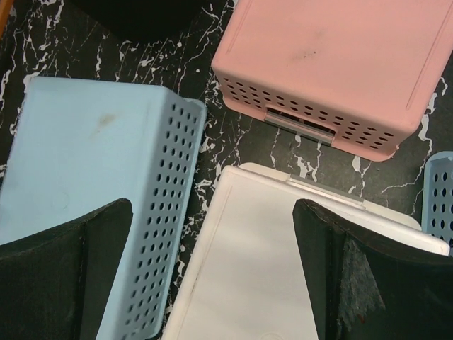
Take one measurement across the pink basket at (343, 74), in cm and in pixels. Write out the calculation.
Physical size ≈ 19.3 cm
Opposite edges: (219, 80), (438, 80)
Size in pixels = 438 - 219 = 219 px
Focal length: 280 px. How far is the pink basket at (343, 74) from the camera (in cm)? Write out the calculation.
Depth = focal length × physical size / size in pixels = 280 × 19.3 / 219 = 24.7 cm
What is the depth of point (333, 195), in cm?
29.6
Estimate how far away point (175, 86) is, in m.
0.372
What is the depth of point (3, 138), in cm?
44.1
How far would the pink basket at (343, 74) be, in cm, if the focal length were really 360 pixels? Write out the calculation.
Depth = focal length × physical size / size in pixels = 360 × 19.3 / 219 = 31.7 cm
